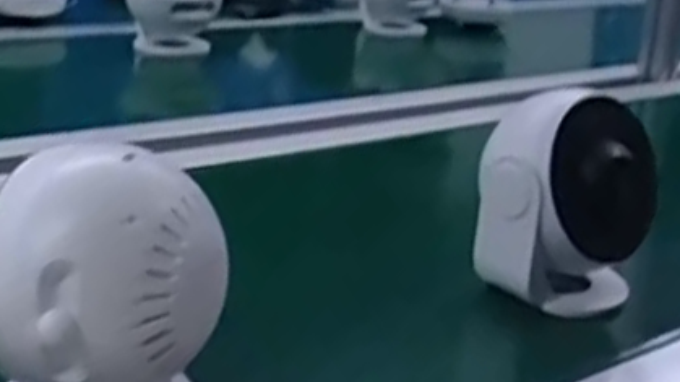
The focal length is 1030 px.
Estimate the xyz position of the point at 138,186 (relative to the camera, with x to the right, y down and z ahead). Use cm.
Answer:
(-8.6, -0.2, 44.0)

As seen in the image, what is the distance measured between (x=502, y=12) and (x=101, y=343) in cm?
120.0

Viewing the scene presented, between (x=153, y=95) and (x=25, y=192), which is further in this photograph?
(x=153, y=95)

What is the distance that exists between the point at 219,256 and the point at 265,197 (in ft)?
1.472

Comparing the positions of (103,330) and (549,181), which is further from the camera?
(549,181)

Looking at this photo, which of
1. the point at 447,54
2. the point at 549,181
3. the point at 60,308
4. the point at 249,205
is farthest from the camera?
the point at 447,54

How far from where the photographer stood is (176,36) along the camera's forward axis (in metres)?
1.203

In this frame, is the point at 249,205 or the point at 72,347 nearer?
the point at 72,347

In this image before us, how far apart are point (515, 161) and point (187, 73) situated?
0.701 m

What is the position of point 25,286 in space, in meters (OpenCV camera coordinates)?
(-0.127, 0.039, 0.420)

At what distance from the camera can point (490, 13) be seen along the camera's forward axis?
1.520 meters

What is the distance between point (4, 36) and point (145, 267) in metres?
0.897

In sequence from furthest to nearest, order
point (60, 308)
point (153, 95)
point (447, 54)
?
point (447, 54), point (153, 95), point (60, 308)

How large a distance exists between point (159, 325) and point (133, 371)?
0.89 inches

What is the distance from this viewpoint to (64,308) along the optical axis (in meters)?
0.417

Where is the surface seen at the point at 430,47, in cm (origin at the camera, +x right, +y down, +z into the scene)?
(14.4, -22.6, 162.3)

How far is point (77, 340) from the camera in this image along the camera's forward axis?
420mm

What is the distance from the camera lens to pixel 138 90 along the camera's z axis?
49.74 inches

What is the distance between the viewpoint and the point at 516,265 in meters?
0.626

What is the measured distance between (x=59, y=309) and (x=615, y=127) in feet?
1.181

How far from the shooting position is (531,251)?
61.4 cm

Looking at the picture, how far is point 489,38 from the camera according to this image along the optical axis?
1584mm

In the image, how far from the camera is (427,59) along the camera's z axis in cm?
163.9
